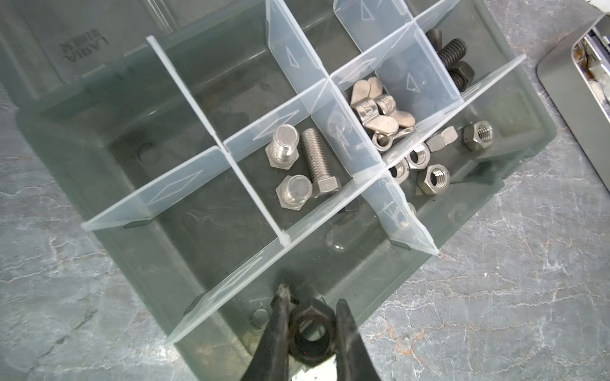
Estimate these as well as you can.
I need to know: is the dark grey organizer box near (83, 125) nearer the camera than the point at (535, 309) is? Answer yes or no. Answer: Yes
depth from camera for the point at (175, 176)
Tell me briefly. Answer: The depth is 11.3 centimeters.
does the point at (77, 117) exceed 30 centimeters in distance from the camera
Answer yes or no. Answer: No
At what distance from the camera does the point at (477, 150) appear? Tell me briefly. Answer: 20.8 centimeters from the camera.
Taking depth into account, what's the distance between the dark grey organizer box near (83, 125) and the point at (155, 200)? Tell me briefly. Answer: Just about 6.5 centimeters.
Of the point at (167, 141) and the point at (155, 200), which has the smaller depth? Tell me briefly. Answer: The closer one is the point at (155, 200).
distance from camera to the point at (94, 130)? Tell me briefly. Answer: 13.9 centimeters or so.
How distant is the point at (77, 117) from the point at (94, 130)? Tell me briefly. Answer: I get 1.5 centimeters.
